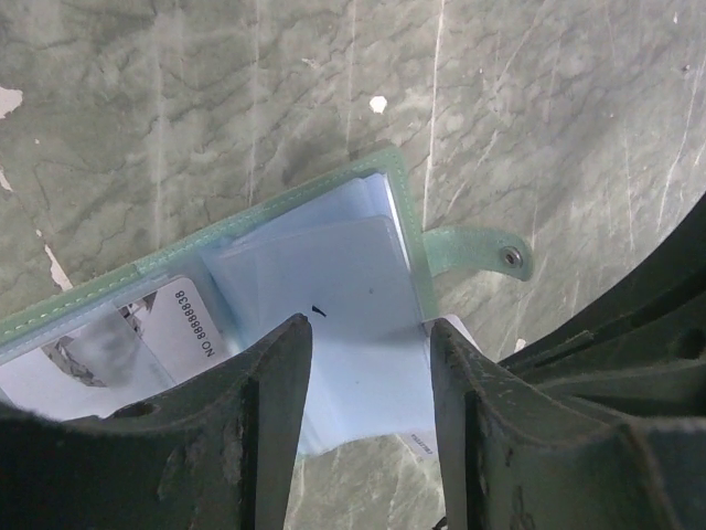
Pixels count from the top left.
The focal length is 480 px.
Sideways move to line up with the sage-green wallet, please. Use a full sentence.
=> The lateral offset of the sage-green wallet from the gripper fingertips is 8.0 cm to the left.
